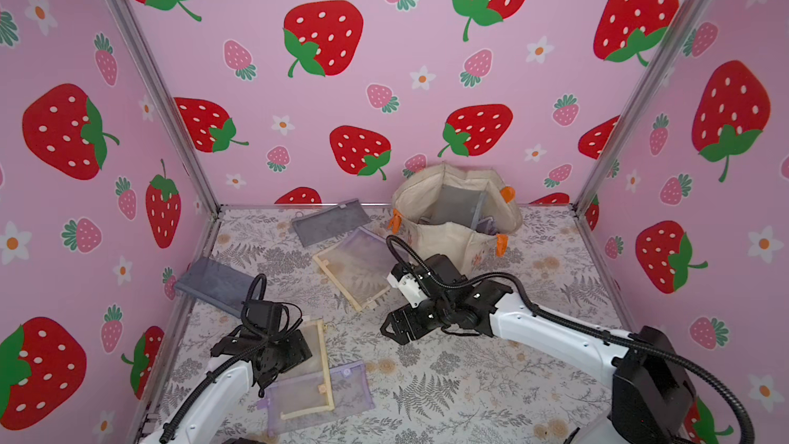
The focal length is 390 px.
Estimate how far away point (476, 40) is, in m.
0.89
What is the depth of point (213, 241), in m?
1.16
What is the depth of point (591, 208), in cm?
123.8
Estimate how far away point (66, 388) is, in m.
0.68
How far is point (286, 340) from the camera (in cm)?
79.2
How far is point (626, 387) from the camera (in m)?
0.43
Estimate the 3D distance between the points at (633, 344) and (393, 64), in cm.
77.3
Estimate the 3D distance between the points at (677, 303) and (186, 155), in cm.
129.0
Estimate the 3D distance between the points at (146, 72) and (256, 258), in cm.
52.5
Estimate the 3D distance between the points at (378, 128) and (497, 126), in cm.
32.8
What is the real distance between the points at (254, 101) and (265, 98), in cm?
3.2
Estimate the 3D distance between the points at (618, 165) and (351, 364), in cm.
92.5
